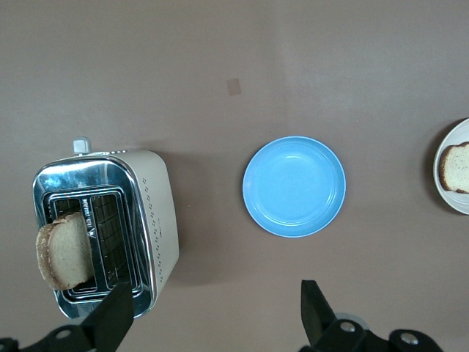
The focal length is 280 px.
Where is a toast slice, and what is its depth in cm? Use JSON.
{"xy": [62, 242], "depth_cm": 37.7}
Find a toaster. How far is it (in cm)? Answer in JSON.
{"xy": [119, 190], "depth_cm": 38.9}
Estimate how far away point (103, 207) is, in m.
0.413
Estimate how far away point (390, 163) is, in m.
0.563
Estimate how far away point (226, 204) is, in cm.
57.7
